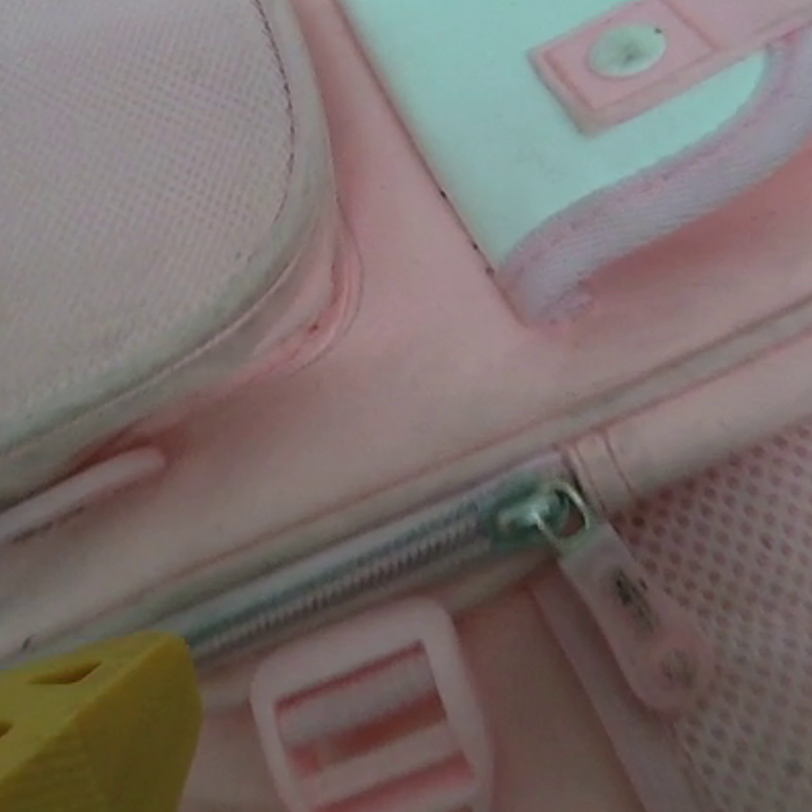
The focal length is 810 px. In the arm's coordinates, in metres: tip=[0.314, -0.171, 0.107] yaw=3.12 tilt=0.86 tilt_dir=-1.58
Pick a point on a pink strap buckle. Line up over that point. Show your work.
Pink strap buckle: pixel (376, 728)
Going straight down, the gripper lands at: (536, 675)
Error right in the picture ~ -0.025 m
Error up in the picture ~ -0.009 m
Picture right, in the arm's axes = (cos(yaw), sin(yaw)) = (cos(3.12), sin(3.12)) = (-1.000, 0.022)
Picture up, in the arm's axes = (-sin(yaw), cos(yaw)) = (-0.022, -1.000)
Move = error right * picture right + error up * picture up = -0.025 * (-1.000, 0.022) + (-0.009) * (-0.022, -1.000) = (0.025, 0.008) m
Goal = tip + move = (0.314, -0.171) + (0.025, 0.008) = (0.339, -0.163) m
Length of the move = sqrt(0.025**2 + 0.008**2) = 0.026 m
Lined up before the move (within 0.02 m)? 0.026 >= 0.02, so no
